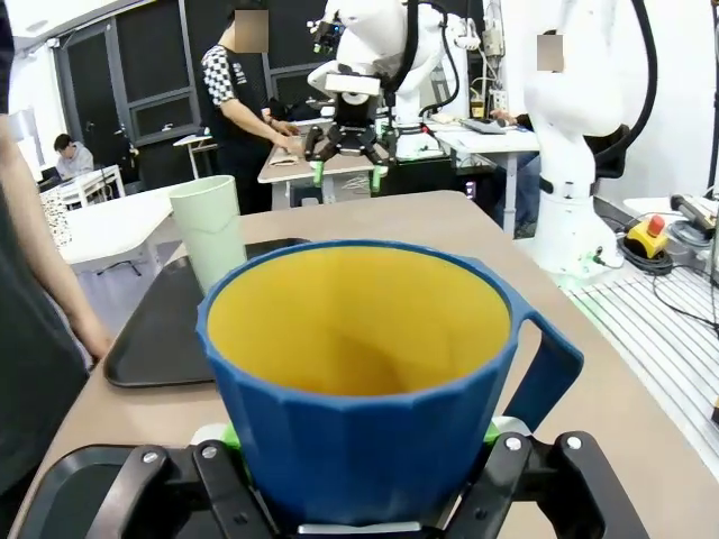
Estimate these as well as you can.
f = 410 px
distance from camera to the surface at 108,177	3628 millimeters
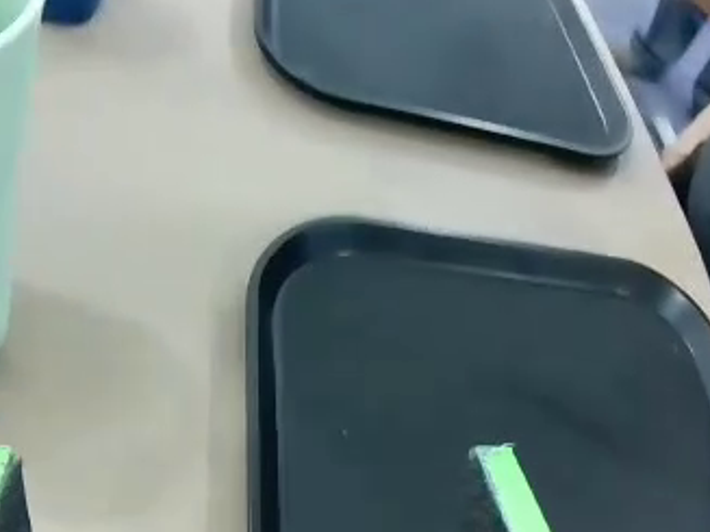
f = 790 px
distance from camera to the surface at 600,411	366 millimeters
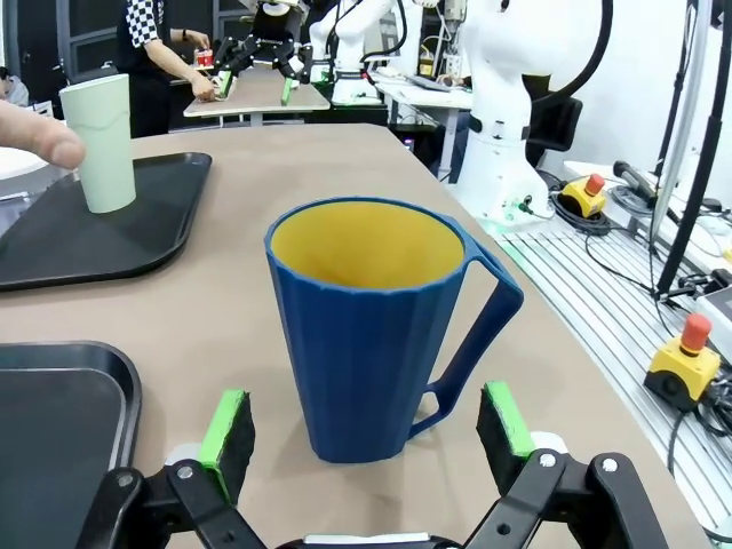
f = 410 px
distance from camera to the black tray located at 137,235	376 millimeters
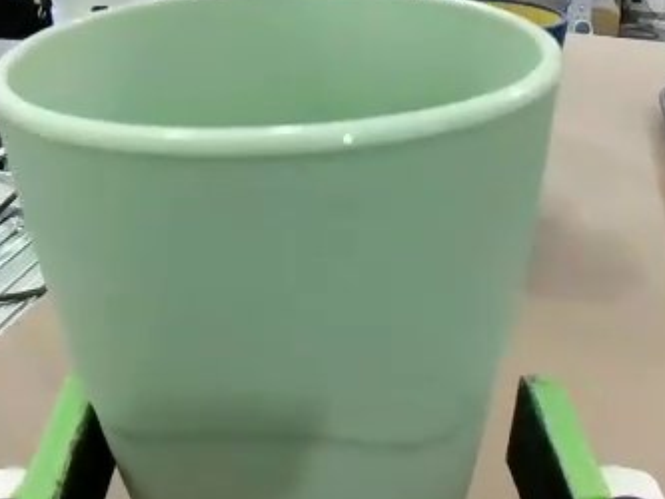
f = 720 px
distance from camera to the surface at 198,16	121 millimeters
